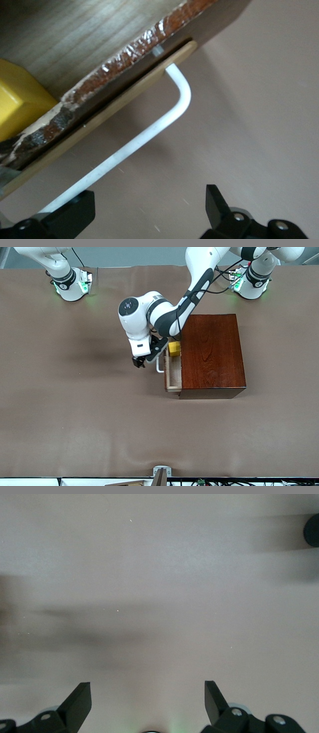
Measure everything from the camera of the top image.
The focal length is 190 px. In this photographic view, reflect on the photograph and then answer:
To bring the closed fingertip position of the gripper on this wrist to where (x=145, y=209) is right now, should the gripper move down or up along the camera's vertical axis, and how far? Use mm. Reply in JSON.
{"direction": "down", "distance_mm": 64}

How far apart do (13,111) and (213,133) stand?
23.2 centimetres

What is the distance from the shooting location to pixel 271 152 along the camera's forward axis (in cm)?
27.7

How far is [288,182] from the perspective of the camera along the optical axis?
27.5 cm

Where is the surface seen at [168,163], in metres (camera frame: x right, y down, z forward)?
(0.010, 0.060, 0.277)

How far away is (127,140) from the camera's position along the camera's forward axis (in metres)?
0.28

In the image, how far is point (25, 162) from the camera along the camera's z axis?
118 mm

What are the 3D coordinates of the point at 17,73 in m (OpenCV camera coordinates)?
(-0.147, -0.049, 0.196)

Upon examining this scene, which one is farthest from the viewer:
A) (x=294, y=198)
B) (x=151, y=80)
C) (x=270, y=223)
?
(x=294, y=198)

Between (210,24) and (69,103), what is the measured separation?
0.355 ft

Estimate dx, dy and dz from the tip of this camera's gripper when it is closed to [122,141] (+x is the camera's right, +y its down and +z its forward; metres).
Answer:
(-0.045, -0.033, 0.115)

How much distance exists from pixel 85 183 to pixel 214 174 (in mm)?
204

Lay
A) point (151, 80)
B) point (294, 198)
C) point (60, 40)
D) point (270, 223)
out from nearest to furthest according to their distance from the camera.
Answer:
point (270, 223) → point (151, 80) → point (60, 40) → point (294, 198)

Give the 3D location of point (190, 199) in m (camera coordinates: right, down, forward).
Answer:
(0.043, 0.112, 0.275)

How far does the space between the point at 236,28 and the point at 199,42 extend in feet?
0.50

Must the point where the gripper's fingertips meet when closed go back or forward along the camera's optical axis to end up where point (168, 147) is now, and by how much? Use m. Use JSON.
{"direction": "forward", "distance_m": 0.114}

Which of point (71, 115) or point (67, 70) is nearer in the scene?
point (71, 115)

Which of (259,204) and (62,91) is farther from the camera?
(259,204)

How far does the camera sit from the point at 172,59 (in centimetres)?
13.3

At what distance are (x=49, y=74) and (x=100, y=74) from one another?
0.533ft

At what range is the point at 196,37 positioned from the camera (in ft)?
0.46

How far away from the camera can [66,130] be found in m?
0.12

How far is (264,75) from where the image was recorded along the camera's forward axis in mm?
280

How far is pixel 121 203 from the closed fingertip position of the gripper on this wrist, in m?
0.13

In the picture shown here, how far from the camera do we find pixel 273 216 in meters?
0.27

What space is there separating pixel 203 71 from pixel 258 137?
124 mm

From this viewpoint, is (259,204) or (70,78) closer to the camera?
(70,78)
